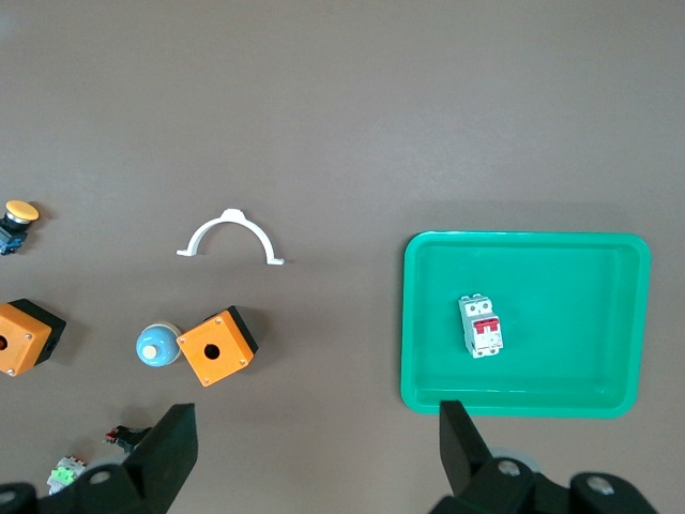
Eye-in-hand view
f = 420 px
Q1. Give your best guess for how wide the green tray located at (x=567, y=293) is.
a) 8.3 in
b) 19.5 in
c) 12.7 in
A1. c)

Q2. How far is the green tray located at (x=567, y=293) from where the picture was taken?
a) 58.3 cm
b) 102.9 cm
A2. a)

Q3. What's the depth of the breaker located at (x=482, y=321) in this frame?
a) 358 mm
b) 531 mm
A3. b)

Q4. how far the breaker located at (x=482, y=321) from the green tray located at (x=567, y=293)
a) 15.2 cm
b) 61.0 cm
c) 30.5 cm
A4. a)

